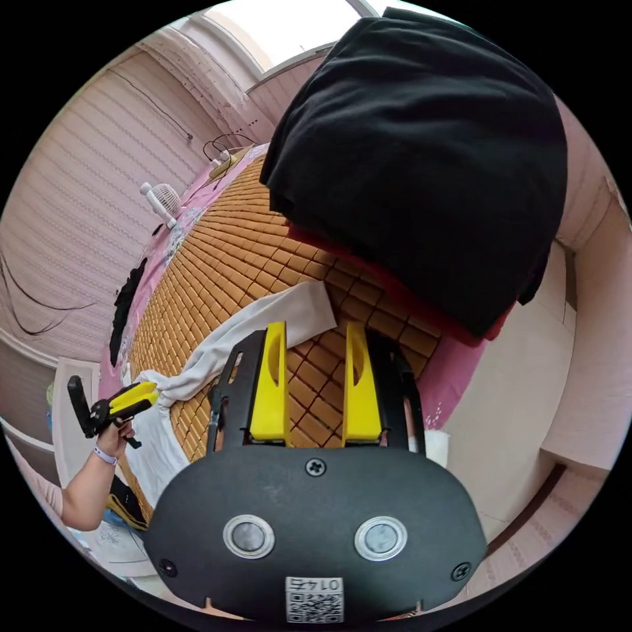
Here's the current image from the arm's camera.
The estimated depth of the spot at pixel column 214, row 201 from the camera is 24.3 inches.
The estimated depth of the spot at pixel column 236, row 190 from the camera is 21.5 inches.
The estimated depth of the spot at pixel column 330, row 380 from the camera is 8.4 inches.
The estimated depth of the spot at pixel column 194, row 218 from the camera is 26.2 inches.
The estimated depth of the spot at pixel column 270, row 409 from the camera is 2.6 inches.
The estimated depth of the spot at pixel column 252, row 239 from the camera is 14.6 inches.
